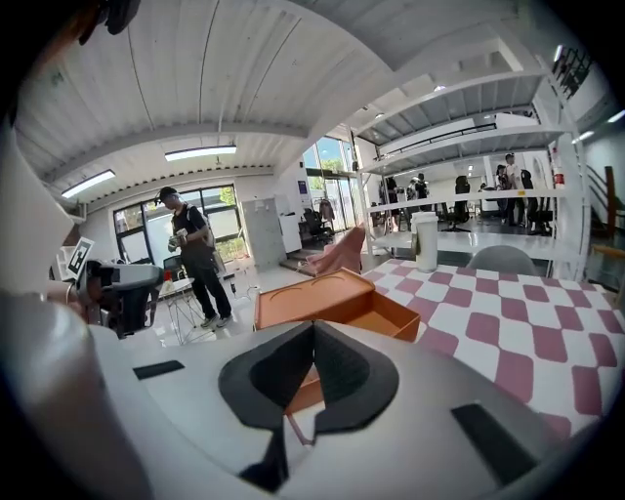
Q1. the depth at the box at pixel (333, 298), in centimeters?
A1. 28.3 centimeters

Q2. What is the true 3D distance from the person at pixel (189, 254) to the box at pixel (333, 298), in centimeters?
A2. 184.6 centimeters

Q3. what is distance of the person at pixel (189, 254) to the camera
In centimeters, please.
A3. 140.9 centimeters

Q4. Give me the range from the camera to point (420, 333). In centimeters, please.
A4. 21.1 centimeters

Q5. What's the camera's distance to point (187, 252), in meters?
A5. 1.402 meters

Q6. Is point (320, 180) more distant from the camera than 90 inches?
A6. yes

